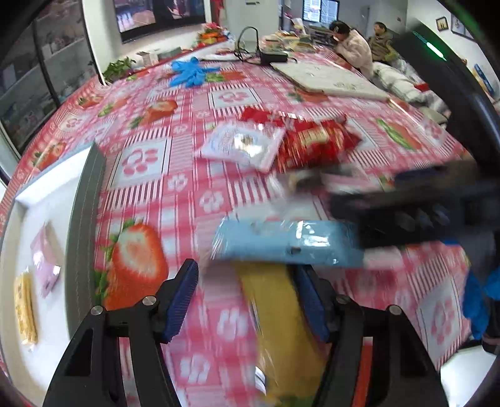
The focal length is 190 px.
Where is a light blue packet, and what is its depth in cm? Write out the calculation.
Position in the image: (302, 242)
Edge pixels: (287, 263), (289, 221)
Size in the image = sqrt((289 - 287)^2 + (263 - 221)^2) = 42 px
True size: about 2.4 cm
Depth = focal length * true size / size in the image = 190 * 2.4 / 42 = 10.9 cm
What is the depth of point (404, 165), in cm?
17.6
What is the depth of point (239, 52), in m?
0.397
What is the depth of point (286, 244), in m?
0.100
